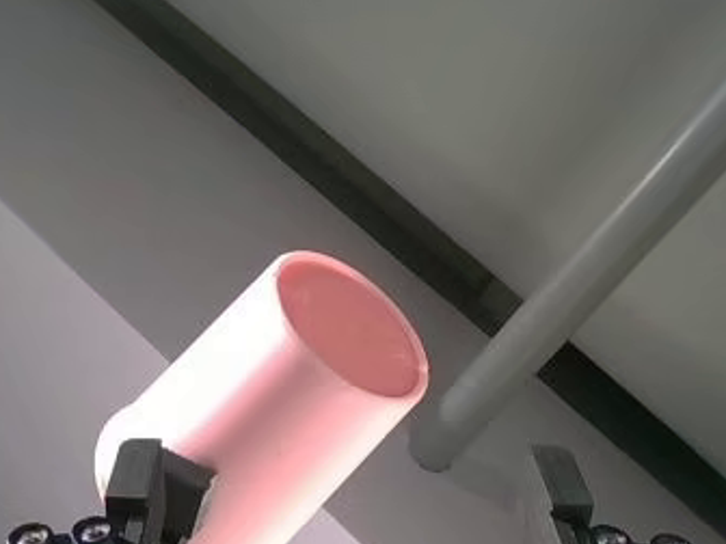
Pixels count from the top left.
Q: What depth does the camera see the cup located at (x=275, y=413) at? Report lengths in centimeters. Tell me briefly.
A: The z-distance from the camera to the cup located at (x=275, y=413) is 21.3 centimeters.
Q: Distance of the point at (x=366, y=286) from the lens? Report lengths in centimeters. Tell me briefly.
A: The camera is separated from the point at (x=366, y=286) by 24.8 centimeters.
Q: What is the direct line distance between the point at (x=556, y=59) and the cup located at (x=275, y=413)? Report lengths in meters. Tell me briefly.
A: The Euclidean distance from the point at (x=556, y=59) to the cup located at (x=275, y=413) measures 0.716 meters.
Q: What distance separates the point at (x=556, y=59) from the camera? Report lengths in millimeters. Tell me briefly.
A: From the viewpoint of this photo, the point at (x=556, y=59) is 857 millimeters away.
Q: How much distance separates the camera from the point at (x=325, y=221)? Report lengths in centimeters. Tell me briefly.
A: The estimated depth of the point at (x=325, y=221) from the camera is 103.1 centimeters.
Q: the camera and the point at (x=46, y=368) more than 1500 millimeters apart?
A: no
